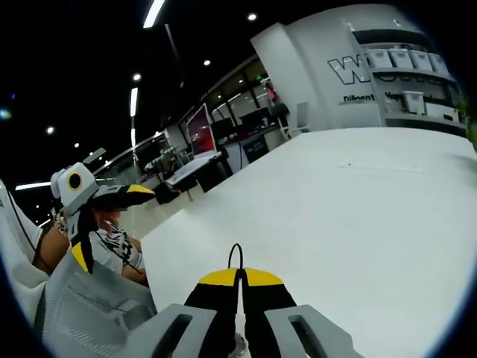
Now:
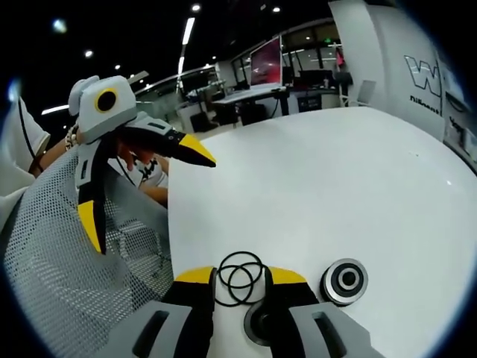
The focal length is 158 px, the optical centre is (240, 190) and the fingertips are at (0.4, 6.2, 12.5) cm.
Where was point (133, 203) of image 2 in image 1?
[124, 286]
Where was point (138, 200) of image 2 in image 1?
[126, 284]
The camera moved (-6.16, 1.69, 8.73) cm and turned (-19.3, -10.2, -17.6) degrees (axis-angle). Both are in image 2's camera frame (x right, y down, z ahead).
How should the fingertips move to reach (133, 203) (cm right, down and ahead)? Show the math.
Match in image 1: (124, 286)
Lens distortion: too large to triangulate
Depth: about 19.5 cm
Right of the camera: about -15.8 cm
Down from the camera: about 1.8 cm
From the fingertips = (right, down, depth) - fingertips = (-15.8, 1.8, 19.5) - (0.4, 6.2, 12.5) = (-16.2, -4.4, 7.0) cm
Between the fingers? no
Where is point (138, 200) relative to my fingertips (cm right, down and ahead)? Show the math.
Match in image 1: (126, 284)
Lens distortion: too large to triangulate
Depth: about 20.4 cm
Right of the camera: about -15.6 cm
Down from the camera: about 1.4 cm
From the fingertips = (right, down, depth) - fingertips = (-15.6, 1.4, 20.4) - (0.4, 6.2, 12.5) = (-16.0, -4.8, 7.9) cm
Between the fingers? no
